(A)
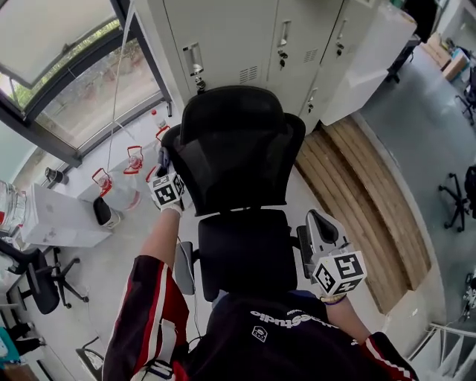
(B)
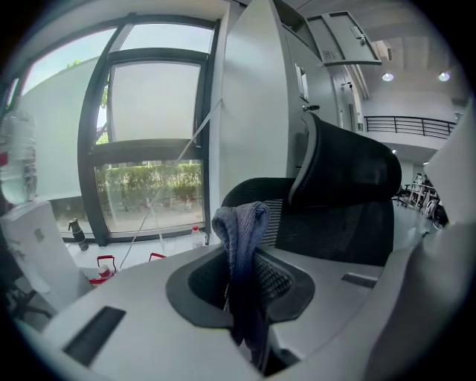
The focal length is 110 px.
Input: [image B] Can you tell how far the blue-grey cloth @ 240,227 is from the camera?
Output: Roughly 4 in.
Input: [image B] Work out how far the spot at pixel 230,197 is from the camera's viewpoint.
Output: Roughly 7 in.
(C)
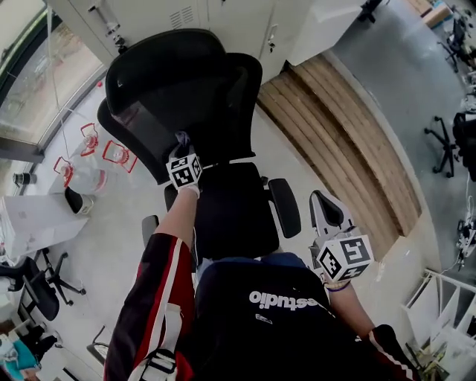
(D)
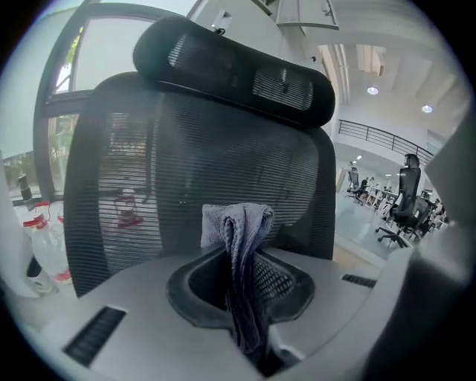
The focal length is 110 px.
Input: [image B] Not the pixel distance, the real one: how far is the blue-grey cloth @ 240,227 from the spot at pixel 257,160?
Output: Roughly 9 in.
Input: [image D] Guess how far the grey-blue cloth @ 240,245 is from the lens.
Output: Roughly 3 in.
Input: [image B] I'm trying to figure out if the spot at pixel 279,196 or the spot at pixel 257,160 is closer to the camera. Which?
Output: The spot at pixel 279,196.
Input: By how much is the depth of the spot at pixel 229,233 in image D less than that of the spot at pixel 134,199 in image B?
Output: 24 in.
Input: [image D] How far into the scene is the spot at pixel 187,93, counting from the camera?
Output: Roughly 6 in.
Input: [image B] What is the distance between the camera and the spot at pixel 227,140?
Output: Roughly 18 in.
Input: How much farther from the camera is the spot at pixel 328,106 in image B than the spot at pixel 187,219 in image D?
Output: 5 in.
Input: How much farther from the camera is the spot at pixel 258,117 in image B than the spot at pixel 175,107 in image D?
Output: 5 in.
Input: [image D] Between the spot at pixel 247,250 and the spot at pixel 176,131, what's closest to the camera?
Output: The spot at pixel 247,250.
